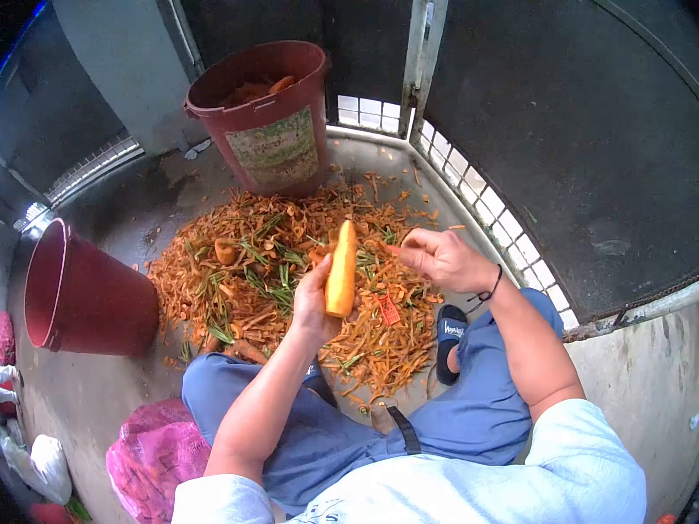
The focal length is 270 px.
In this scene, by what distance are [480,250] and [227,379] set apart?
35.65 inches

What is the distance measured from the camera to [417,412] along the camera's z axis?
0.450 metres

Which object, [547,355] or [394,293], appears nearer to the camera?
[547,355]

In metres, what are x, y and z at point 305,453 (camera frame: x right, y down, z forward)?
(-0.078, 0.318, 0.359)

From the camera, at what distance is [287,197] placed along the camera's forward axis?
0.947 meters

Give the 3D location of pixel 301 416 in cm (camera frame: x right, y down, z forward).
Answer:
(-10.0, 31.0, 47.1)

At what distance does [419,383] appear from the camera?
0.785 m

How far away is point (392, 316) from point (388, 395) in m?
0.263

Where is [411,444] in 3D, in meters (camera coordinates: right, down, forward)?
(0.100, 0.305, 0.364)

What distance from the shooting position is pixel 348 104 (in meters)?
1.020

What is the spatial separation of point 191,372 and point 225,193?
907 mm

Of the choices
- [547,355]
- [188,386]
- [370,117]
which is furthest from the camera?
[370,117]

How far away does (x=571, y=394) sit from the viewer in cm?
22.8

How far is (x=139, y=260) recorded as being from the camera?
0.966 meters

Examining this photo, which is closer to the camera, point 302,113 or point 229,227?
point 302,113

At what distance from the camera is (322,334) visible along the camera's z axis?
37.8 centimetres

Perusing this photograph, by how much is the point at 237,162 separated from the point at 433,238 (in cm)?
69.8

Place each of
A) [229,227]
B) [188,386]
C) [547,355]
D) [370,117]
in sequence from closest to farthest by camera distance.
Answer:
1. [547,355]
2. [188,386]
3. [229,227]
4. [370,117]

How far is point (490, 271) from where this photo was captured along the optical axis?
31.3cm

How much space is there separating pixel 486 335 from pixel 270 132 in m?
0.700

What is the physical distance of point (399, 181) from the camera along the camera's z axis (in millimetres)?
1055

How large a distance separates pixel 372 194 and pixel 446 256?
0.757 meters
